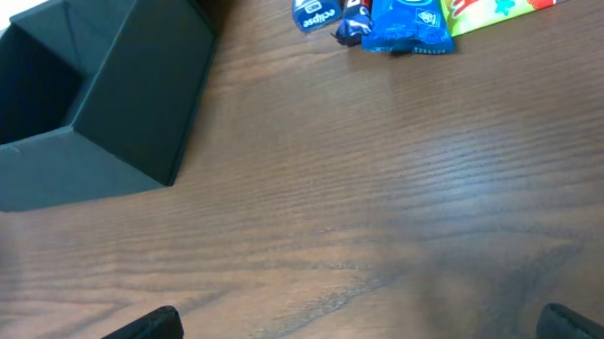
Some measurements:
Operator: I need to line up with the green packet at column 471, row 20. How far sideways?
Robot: 7.9 centimetres right, more or less.
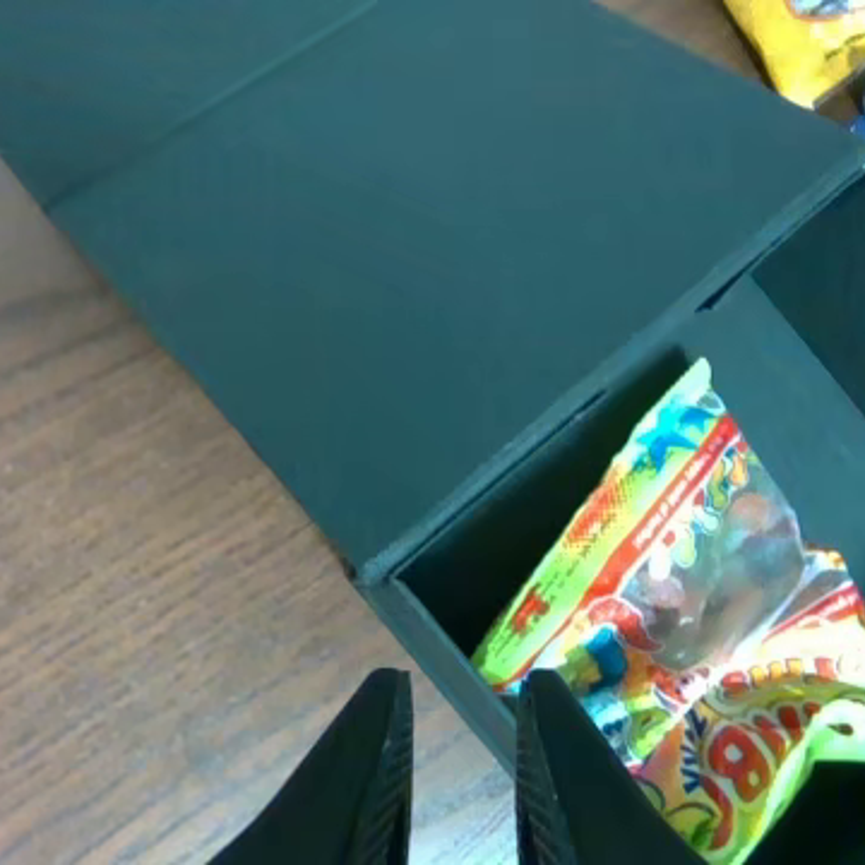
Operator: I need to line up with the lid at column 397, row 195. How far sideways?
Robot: 2.0 centimetres left, more or less.
